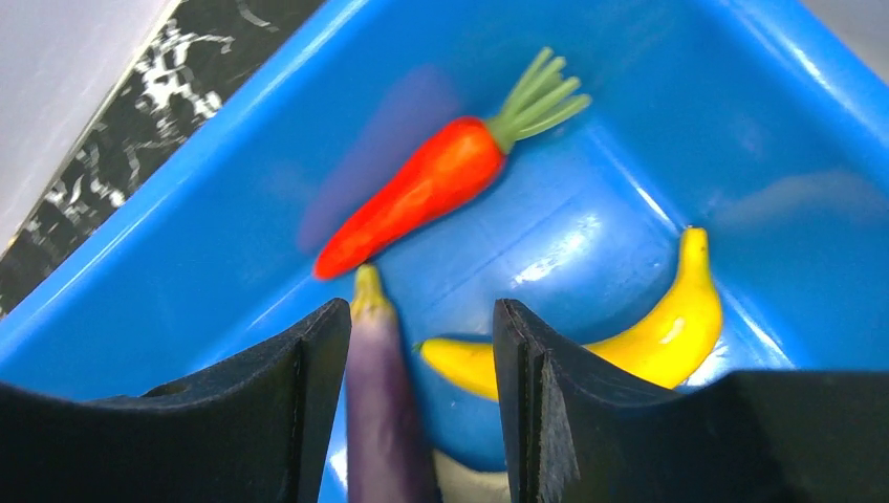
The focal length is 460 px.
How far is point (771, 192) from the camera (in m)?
0.165
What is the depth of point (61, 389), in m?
0.252
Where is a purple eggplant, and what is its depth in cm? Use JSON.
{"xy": [390, 472], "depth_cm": 23.6}
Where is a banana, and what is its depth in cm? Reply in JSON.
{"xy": [662, 348], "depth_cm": 21.1}
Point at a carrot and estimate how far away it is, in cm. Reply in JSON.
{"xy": [452, 168], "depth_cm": 24.3}
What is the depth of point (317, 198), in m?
0.242
